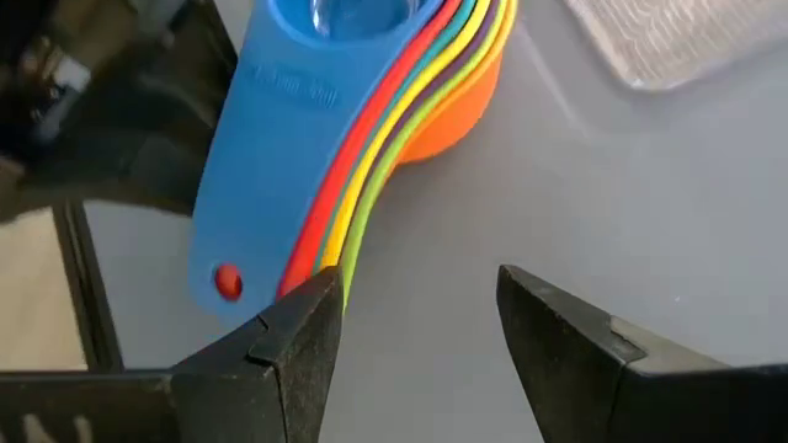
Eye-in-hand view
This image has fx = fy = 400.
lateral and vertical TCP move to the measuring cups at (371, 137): 1.6 cm left and 4.1 cm up
